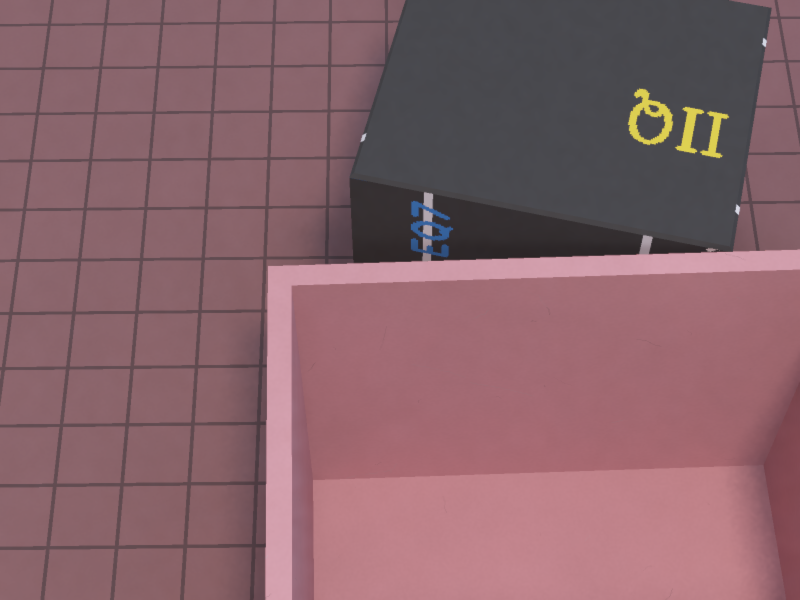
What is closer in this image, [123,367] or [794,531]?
[794,531]

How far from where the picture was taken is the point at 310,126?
1.447ft

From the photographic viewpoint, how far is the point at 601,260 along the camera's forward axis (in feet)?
1.02

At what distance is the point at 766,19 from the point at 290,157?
0.14 m

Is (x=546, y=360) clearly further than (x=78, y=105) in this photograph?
No

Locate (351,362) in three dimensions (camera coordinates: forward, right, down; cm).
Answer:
(33.5, -1.0, 1.3)

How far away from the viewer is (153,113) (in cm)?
44.3

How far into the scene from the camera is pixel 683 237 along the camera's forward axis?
0.32 meters

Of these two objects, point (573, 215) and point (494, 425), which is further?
point (494, 425)

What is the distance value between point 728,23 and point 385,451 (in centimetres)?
12.2

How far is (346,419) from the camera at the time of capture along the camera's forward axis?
1.170 feet

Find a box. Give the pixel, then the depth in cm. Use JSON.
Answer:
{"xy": [558, 130], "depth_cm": 33.8}

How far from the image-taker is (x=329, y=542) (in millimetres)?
374

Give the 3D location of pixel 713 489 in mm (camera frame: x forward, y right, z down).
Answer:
(381, 74, 44)

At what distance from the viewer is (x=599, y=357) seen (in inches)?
13.27

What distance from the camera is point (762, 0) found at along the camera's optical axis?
1.524 feet

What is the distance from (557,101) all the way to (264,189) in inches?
4.44

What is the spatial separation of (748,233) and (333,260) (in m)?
0.11
